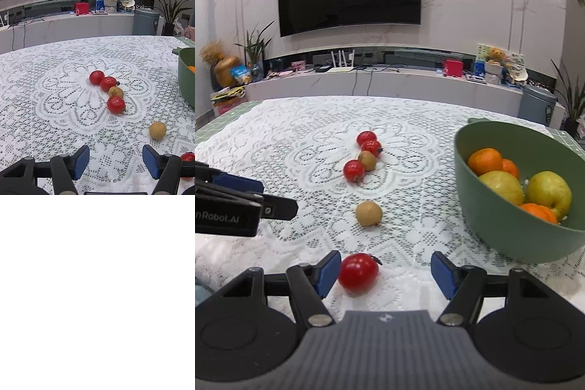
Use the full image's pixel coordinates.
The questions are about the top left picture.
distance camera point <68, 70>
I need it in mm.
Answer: Somewhere near 387 mm.
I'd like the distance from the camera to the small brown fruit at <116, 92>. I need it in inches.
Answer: Estimated at 10.9 in.
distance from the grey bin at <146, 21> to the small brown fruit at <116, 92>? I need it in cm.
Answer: It's about 140.1 cm.
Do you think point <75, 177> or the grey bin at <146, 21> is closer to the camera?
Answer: It looks like point <75, 177> is nearer.
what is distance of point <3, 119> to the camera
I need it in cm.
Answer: Point <3, 119> sits about 25.9 cm away.
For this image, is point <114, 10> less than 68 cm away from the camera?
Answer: No
